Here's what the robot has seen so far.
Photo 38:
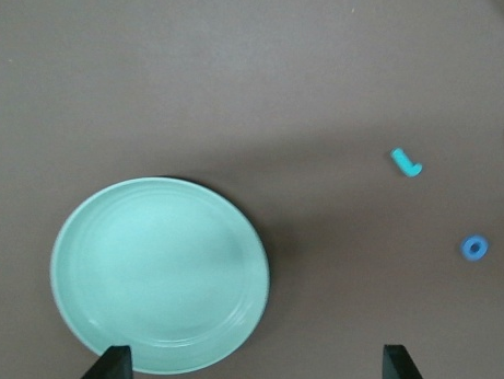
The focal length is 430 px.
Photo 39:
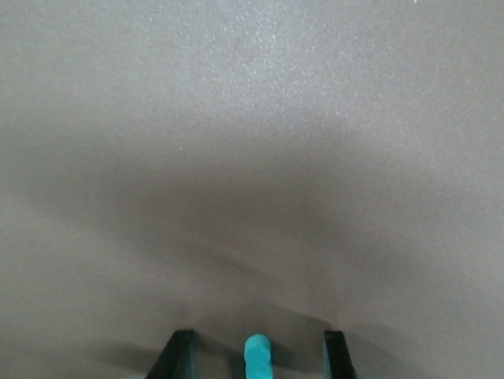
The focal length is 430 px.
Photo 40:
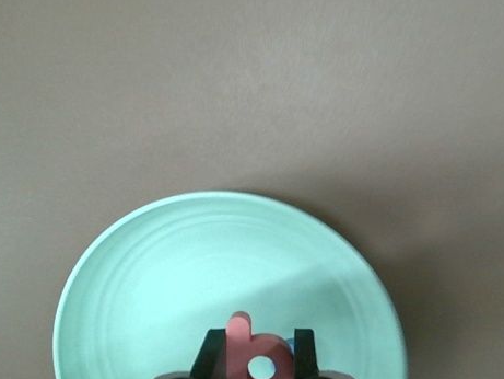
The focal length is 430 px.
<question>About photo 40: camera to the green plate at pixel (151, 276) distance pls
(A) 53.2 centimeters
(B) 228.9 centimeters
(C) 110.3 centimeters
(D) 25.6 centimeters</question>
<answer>D</answer>
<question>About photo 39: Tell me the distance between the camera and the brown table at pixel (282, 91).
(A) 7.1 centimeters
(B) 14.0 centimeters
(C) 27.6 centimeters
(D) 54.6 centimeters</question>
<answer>B</answer>
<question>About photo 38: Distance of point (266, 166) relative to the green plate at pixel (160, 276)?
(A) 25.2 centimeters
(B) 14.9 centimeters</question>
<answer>B</answer>
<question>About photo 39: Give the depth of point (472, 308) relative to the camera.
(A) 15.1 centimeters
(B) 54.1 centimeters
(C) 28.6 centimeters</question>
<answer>A</answer>
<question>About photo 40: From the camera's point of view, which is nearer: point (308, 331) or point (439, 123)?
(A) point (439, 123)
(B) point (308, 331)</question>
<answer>B</answer>
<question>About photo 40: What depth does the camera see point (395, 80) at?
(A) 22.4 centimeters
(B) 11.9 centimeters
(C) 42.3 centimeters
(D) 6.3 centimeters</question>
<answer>A</answer>
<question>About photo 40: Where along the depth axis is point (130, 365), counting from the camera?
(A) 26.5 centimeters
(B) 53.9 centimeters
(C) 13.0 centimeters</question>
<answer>A</answer>
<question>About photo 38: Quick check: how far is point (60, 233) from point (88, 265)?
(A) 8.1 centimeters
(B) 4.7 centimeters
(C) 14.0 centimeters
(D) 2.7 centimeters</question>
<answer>B</answer>
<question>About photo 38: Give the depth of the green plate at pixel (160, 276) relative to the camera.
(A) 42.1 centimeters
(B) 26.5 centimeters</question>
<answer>A</answer>
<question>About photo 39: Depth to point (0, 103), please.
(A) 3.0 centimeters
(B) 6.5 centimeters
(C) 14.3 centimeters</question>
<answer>C</answer>
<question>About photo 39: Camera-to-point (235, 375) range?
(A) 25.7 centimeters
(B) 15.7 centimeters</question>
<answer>B</answer>
